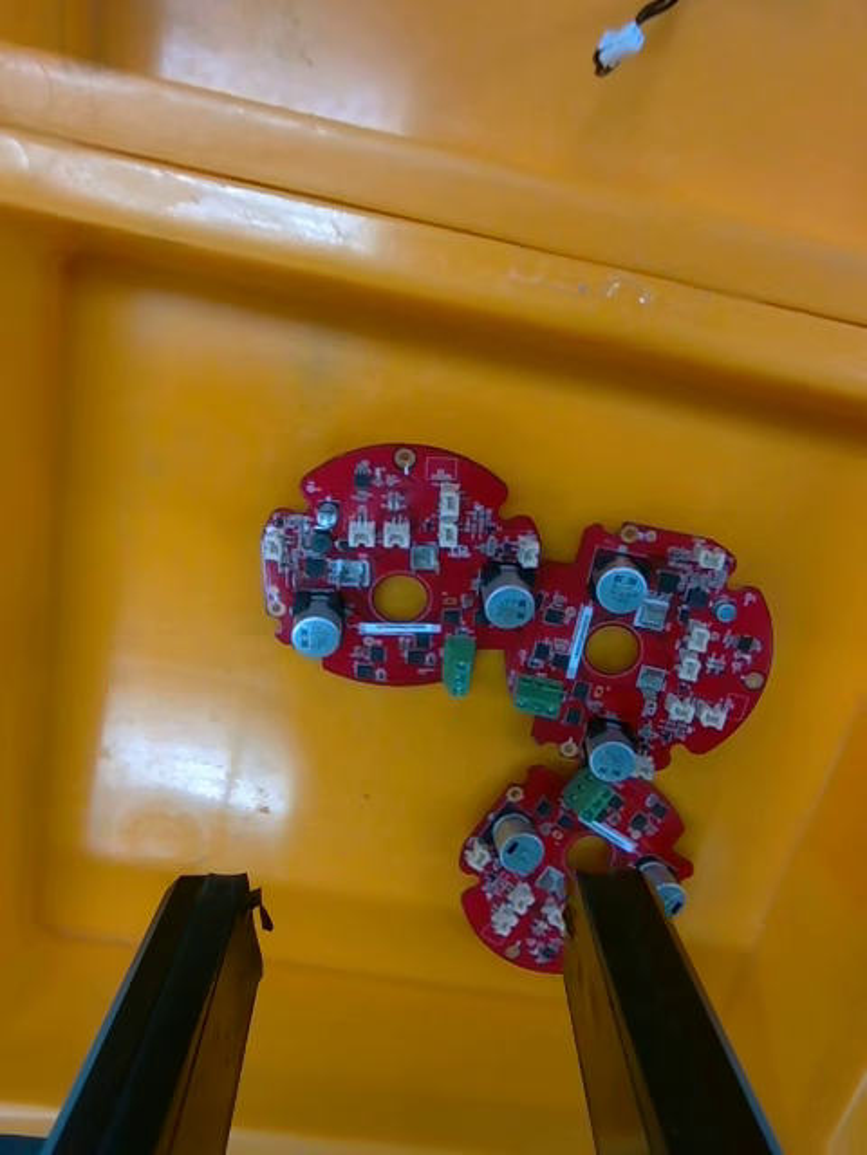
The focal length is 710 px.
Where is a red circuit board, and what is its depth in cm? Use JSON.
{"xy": [696, 679], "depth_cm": 24.1}
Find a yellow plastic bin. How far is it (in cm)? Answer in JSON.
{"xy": [681, 282], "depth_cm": 16.0}
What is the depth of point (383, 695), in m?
0.262
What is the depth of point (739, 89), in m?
0.203
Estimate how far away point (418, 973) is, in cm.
30.5
